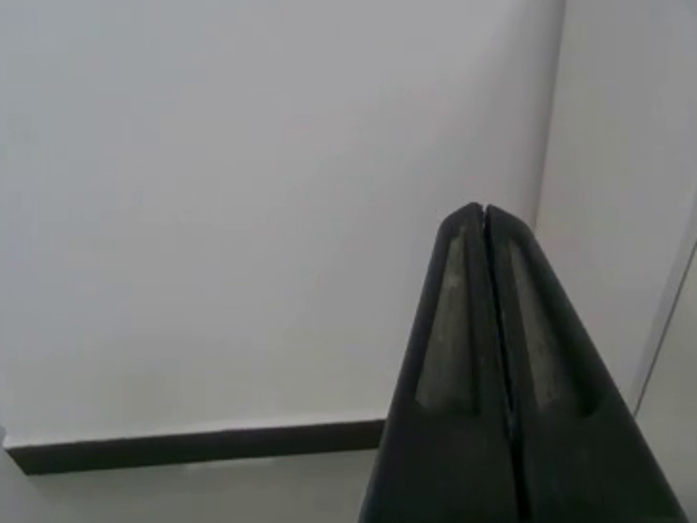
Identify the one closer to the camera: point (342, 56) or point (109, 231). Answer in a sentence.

It looks like point (342, 56) is nearer.

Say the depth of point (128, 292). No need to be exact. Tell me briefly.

Somewhere near 0.67 m.

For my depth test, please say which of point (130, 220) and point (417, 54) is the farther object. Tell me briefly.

Looks like point (130, 220).

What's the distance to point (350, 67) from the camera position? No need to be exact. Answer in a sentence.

It's about 0.51 m away.

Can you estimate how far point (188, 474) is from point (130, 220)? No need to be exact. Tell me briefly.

Somewhere around 0.39 m.

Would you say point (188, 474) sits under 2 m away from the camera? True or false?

true

